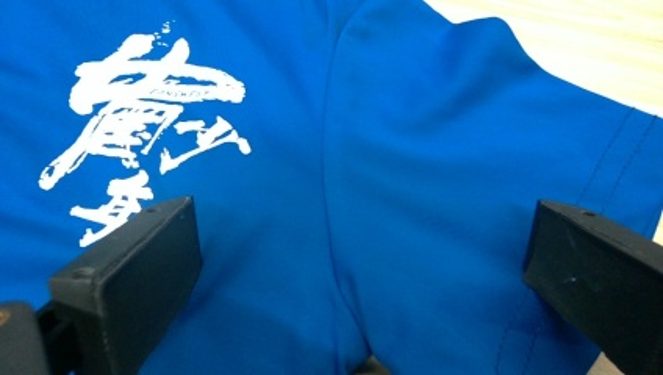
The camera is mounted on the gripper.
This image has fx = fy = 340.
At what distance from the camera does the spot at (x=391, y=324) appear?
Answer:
Approx. 9.0 centimeters
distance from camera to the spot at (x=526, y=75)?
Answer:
Approx. 11.6 centimeters
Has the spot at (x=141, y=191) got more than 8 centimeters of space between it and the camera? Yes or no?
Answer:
Yes
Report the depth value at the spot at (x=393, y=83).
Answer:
Approx. 12.0 centimeters
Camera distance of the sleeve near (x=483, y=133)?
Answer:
Approx. 10.8 centimeters
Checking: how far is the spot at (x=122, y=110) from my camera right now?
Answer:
Approx. 11.8 centimeters
